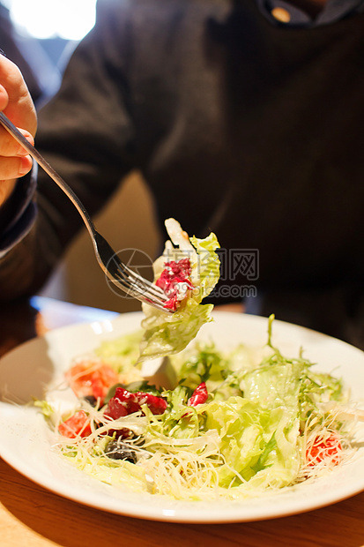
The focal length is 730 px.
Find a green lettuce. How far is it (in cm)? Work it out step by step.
Location: (192, 307)
Edge pixels: (162, 355), (211, 233)
Size in the image = √((211 - 162)² + (355 - 233)²) = 131 px
True size ≈ 8.2 cm
Depth = focal length · true size / size in the image = 730 · 8.2 / 131 = 45.7 cm
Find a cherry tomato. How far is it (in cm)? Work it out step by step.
Location: (91, 378)
Edge pixels: (66, 378), (117, 380)
Size in the image = √((117 - 66)² + (380 - 378)²) = 51 px
True size ≈ 3.6 cm
Depth = focal length · true size / size in the image = 730 · 3.6 / 51 = 51.5 cm
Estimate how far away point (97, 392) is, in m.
0.495
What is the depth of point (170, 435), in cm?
42.2
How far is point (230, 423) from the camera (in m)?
0.418
